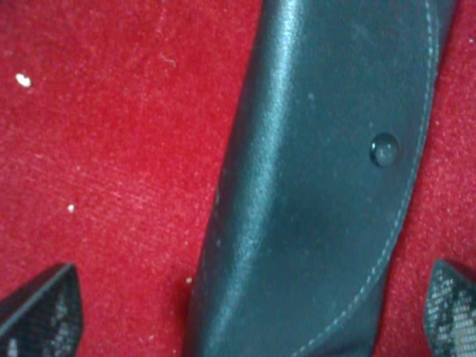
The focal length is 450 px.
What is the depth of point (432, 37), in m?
0.14
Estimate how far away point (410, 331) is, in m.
0.18
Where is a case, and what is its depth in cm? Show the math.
Position in the image: (327, 163)
Endpoints: (226, 155), (409, 200)
Apparent size = √((409 - 226)² + (200 - 155)²) = 188 px
Real size ≈ 6.1 cm
Depth = focal length × real size / apparent size = 450 × 6.1 / 188 = 14.6 cm
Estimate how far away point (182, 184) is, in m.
0.17
